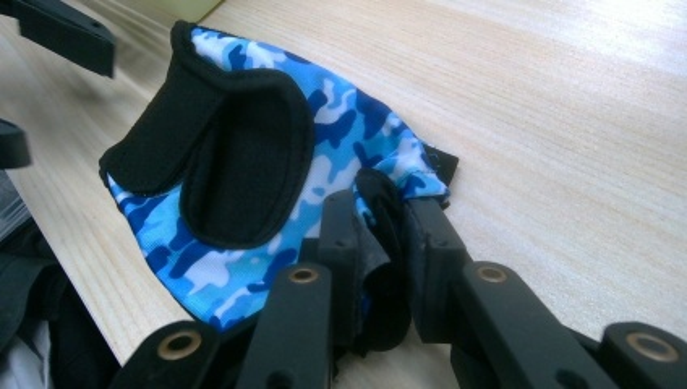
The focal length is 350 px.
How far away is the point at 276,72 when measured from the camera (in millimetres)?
88

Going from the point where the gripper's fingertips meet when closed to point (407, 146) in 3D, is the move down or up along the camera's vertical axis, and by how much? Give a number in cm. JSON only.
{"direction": "up", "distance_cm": 1.9}

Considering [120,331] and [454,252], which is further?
[120,331]

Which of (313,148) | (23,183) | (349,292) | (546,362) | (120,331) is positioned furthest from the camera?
(23,183)

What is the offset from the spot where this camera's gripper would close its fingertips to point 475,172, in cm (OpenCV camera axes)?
(3.6, -1.4, 0.6)

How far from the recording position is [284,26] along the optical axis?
0.591 ft

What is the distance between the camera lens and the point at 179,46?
0.312 feet

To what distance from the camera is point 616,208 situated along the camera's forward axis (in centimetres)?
10.3

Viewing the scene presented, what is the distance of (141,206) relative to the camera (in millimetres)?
104

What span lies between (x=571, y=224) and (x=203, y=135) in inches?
4.22

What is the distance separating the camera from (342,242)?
0.07 meters

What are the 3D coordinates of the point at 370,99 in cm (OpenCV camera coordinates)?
(0.7, -2.5, 9.3)

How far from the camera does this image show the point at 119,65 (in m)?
0.20

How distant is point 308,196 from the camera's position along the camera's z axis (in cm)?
8.9

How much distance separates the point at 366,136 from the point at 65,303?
303 mm

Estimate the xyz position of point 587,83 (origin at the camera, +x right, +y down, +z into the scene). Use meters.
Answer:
(0.086, -0.039, 0.124)

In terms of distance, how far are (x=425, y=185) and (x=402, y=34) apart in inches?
3.90

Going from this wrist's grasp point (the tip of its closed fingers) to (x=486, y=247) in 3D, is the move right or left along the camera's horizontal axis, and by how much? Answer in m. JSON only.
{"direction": "right", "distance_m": 0.035}

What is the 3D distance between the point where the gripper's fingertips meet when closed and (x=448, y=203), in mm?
26

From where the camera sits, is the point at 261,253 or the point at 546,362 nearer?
the point at 546,362

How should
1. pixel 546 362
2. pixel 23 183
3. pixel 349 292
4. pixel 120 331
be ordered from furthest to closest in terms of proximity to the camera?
pixel 23 183
pixel 120 331
pixel 349 292
pixel 546 362

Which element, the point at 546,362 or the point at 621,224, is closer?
the point at 546,362

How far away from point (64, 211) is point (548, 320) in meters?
0.19

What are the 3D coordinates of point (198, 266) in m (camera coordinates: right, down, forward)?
(-0.036, 0.018, 0.087)

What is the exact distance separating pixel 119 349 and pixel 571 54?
0.639 feet

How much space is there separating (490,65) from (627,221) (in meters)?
0.07

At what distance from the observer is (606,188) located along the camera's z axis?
10.6 cm
